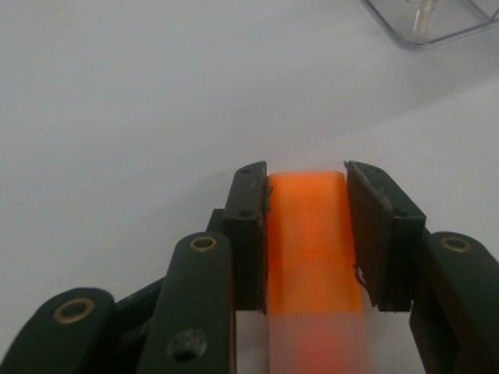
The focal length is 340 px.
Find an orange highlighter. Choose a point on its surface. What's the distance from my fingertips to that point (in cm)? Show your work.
Where the fingertips would meet: pixel (303, 193), depth ≈ 11.2 cm
Orange highlighter: pixel (315, 301), depth ≈ 7.4 cm
Forward = object depth - fingertip depth = 7.4 - 11.2 = -3.8 cm
Right of the fingertips ≈ -0.1 cm
Down from the fingertips ≈ 2.3 cm
Straight-line distance = sqrt(forward^2 + right^2 + down^2) = sqrt((-3.8)^2 + (-0.1)^2 + 2.3^2) = 4.4 cm
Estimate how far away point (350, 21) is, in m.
0.152
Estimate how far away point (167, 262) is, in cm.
10.5
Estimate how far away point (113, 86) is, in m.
0.136
